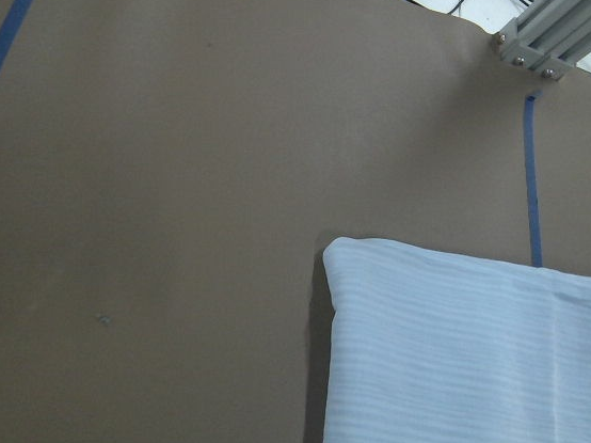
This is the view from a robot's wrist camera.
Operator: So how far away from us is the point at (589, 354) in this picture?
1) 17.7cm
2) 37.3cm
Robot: 2)
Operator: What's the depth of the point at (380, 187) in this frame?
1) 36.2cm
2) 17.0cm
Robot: 1)
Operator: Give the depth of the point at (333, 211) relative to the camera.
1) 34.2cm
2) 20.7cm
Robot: 1)
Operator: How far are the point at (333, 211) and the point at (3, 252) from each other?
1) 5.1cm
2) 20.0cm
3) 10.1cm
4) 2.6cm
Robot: 2)
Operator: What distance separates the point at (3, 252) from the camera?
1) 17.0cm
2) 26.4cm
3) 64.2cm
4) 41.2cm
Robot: 2)
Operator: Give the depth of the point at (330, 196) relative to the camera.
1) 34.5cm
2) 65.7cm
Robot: 1)
